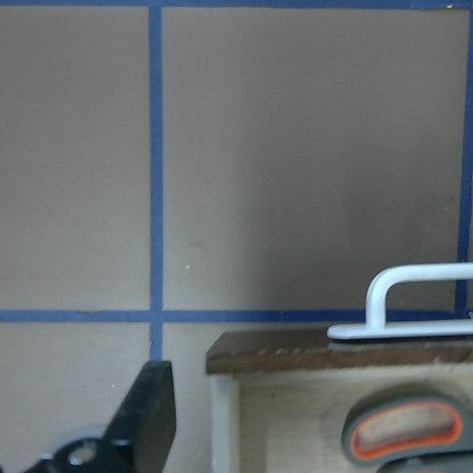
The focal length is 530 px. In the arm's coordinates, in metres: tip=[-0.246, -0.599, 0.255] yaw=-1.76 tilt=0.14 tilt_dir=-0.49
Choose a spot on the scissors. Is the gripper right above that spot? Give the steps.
Scissors: at (436, 449)
Going straight down, the gripper lands at: (303, 263)
Offset right in the image ≈ 0.071 m
Offset up in the image ≈ -0.092 m
Image right, in the arm's axes = (cos(yaw), sin(yaw)) = (cos(-1.76), sin(-1.76)) = (-0.188, -0.982)
Image up, in the arm's axes = (-sin(yaw), cos(yaw)) = (0.982, -0.188)
Move = offset right · image right + offset up · image up = 0.071 · (-0.188, -0.982) + (-0.092) · (0.982, -0.188) = (-0.104, -0.052) m
Target = tip + move = (-0.246, -0.599) + (-0.104, -0.052) = (-0.350, -0.651) m
Length of the move = √((-0.104)² + (-0.052)²) = 0.116 m
Lined up (within 0.02 m)? 0.116 ≥ 0.02, so no
